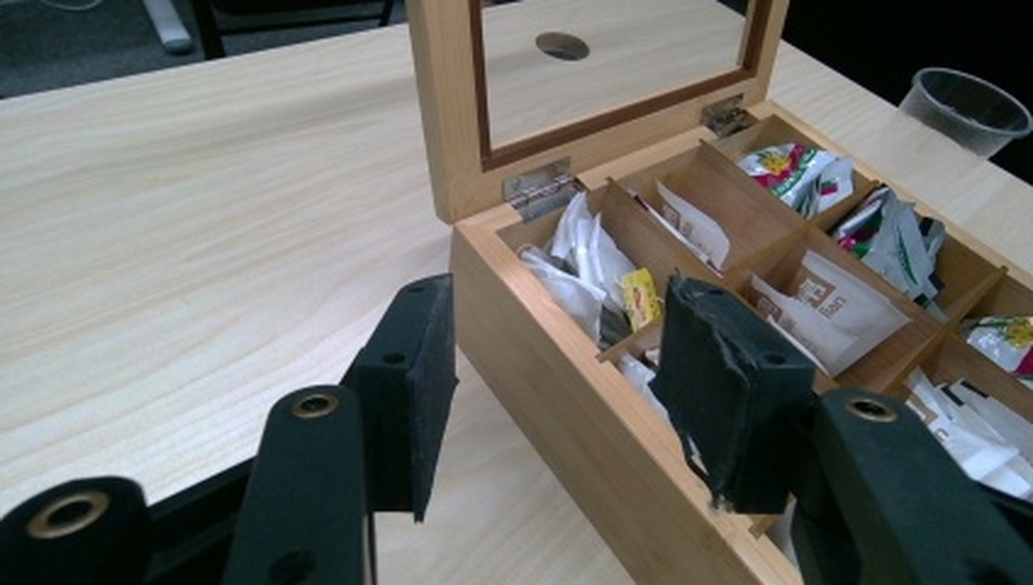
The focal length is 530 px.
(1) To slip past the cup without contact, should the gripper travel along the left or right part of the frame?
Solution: Left.
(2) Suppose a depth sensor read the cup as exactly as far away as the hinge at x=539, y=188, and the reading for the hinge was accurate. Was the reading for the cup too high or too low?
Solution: Too low.
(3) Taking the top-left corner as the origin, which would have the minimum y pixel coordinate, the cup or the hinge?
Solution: The cup.
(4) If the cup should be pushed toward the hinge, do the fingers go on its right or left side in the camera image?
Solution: Right.
